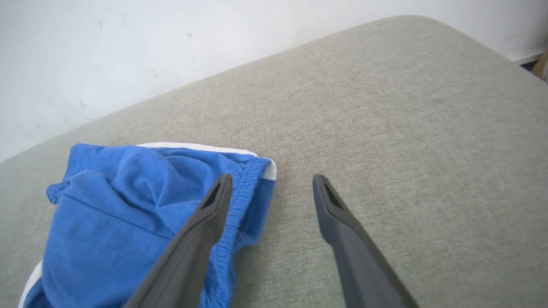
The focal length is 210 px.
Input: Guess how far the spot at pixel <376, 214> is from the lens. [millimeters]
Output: ~162 mm.
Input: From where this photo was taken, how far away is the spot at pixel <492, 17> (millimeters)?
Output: ~490 mm.
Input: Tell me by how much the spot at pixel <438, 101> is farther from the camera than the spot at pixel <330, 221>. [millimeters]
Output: ~133 mm.
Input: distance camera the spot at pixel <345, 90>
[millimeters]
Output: ~254 mm.
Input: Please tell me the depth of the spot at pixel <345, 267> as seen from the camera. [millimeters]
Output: ~69 mm.
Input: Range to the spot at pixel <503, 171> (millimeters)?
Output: ~160 mm.
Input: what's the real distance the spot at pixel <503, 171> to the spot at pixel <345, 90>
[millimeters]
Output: ~162 mm.
